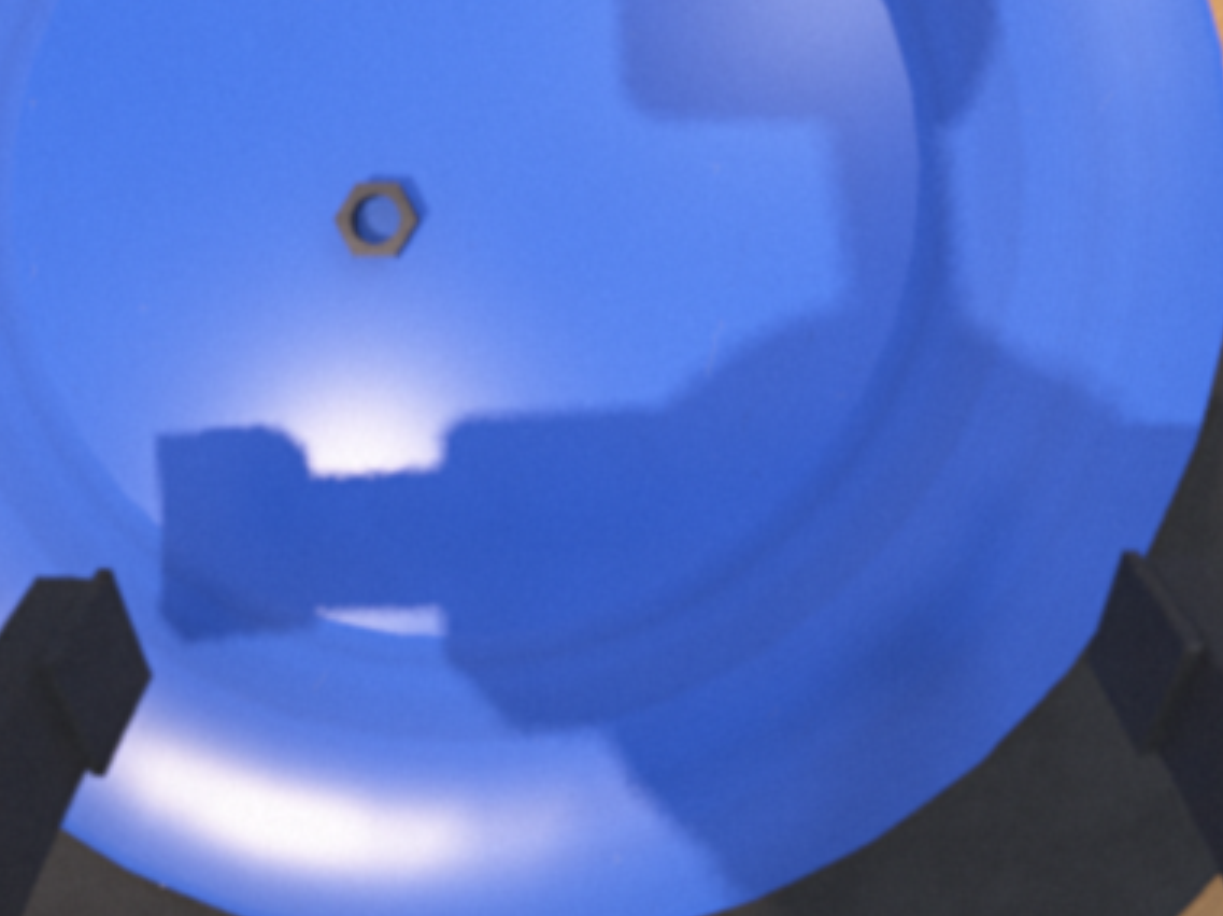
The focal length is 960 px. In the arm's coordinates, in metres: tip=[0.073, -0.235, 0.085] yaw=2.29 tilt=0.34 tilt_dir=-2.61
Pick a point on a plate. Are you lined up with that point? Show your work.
Plate: at (534, 449)
Where the gripper would land: (597, 527)
Offset right in the picture ≈ -0.009 m
Offset up in the picture ≈ 0.011 m
Picture right, in the arm's axes = (cos(yaw), sin(yaw)) = (cos(2.29), sin(2.29)) = (-0.659, 0.752)
Picture up, in the arm's axes = (-sin(yaw), cos(yaw)) = (-0.752, -0.659)
Move = offset right × picture right + offset up × picture up = -0.009 × (-0.659, 0.752) + 0.011 × (-0.752, -0.659) = (-0.002, -0.014) m
Goal = tip + move = (0.073, -0.235) + (-0.002, -0.014) = (0.071, -0.249) m
Distance to move = √((-0.002)² + (-0.014)²) = 0.014 m
Lined up (within 0.02 m)? 0.014 < 0.02, so yes
